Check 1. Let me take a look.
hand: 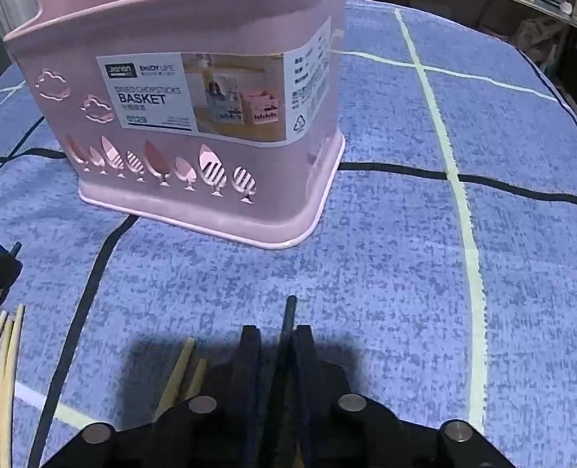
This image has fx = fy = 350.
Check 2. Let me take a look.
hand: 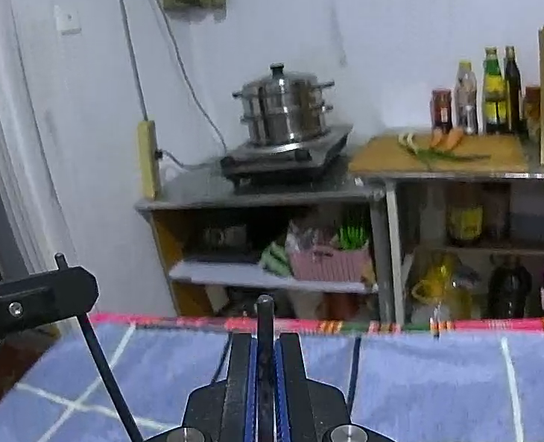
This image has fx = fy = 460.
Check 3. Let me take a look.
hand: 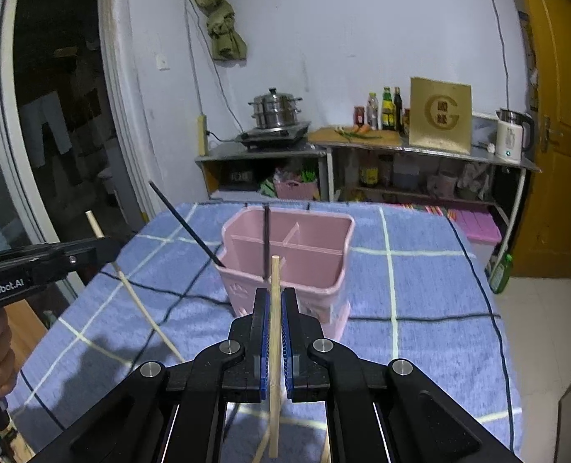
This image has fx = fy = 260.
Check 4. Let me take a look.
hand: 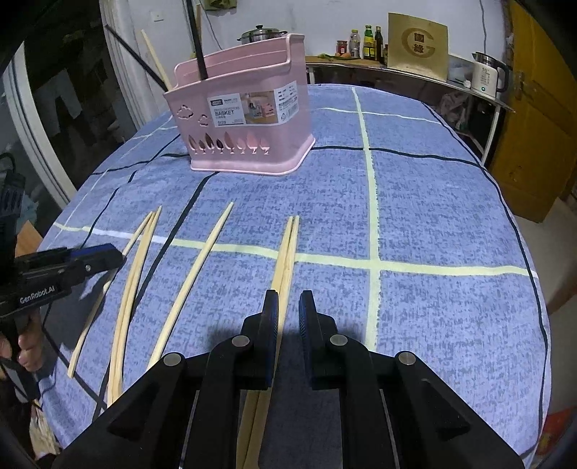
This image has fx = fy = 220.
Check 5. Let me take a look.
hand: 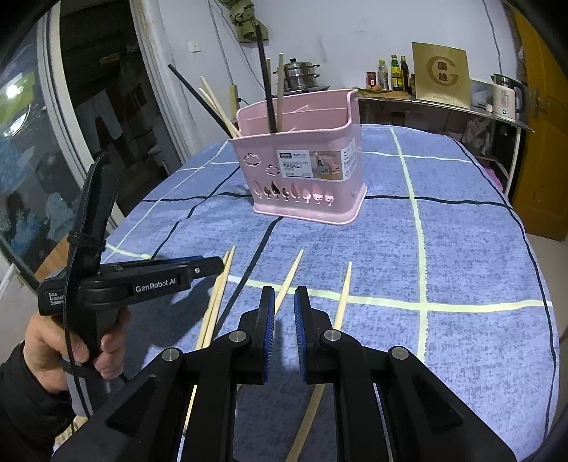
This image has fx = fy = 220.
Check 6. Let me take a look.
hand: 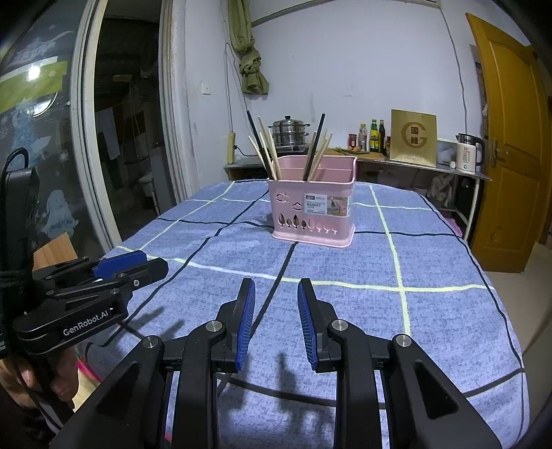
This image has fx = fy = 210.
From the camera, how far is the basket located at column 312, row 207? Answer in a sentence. I'd say 13.4 inches.
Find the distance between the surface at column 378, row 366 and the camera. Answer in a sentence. It's about 2.5 inches away.
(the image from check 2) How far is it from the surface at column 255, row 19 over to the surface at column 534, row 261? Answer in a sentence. It's about 49.0 inches.
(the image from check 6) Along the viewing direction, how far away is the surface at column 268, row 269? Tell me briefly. Roughly 12.1 inches from the viewpoint.
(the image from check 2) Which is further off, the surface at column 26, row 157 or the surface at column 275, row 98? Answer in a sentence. I'd go with the surface at column 275, row 98.
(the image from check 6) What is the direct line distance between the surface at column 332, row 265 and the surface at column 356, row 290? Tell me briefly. Roughly 2.3 inches in a straight line.
